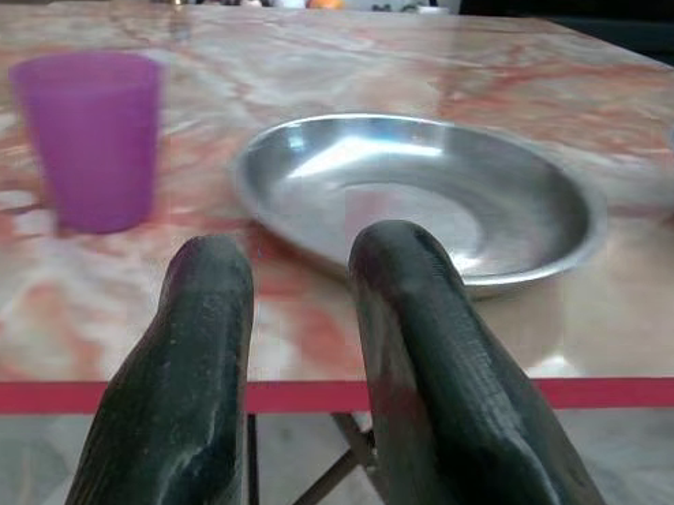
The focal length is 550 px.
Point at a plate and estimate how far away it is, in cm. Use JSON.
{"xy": [513, 216], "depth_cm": 31.7}
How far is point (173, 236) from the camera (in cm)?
30.2
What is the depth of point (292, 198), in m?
0.330
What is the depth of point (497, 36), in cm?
82.9
